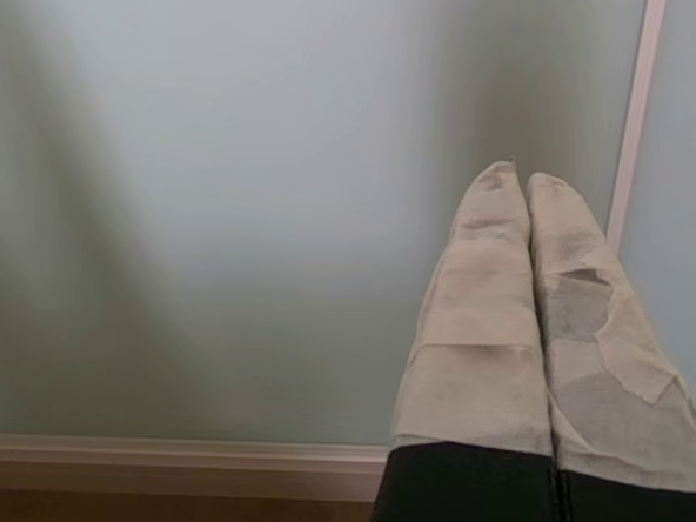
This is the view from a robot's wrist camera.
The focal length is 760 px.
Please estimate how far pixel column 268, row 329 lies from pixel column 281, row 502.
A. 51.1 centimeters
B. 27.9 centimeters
B.
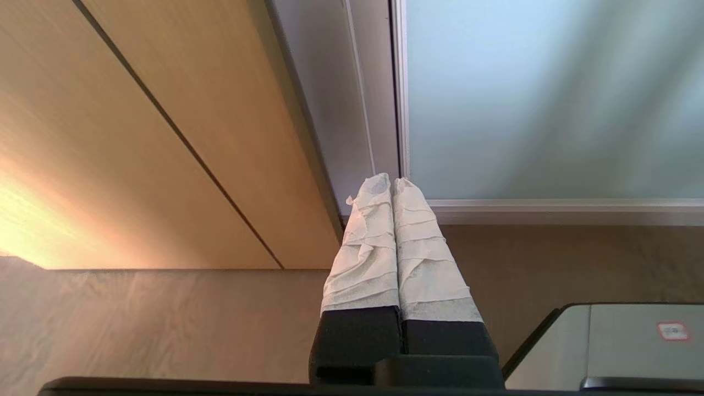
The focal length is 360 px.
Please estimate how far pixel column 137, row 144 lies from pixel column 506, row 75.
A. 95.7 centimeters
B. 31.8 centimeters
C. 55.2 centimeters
C.
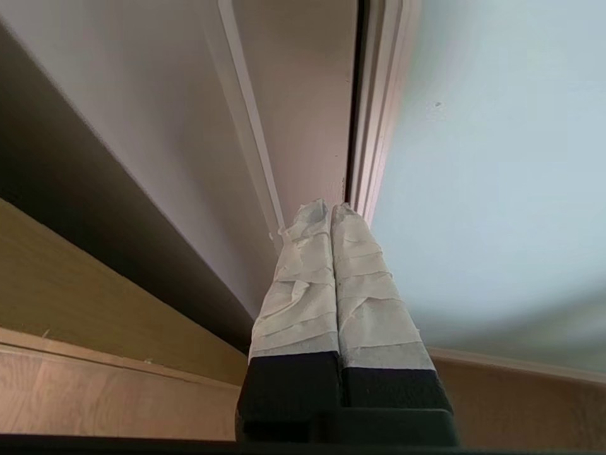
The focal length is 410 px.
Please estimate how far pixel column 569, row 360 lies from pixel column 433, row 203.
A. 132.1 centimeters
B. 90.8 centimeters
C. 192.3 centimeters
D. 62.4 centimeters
D.
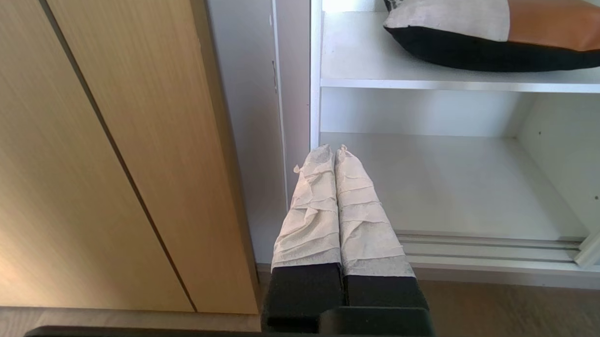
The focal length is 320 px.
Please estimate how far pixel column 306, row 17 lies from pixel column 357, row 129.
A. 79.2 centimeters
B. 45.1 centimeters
A.
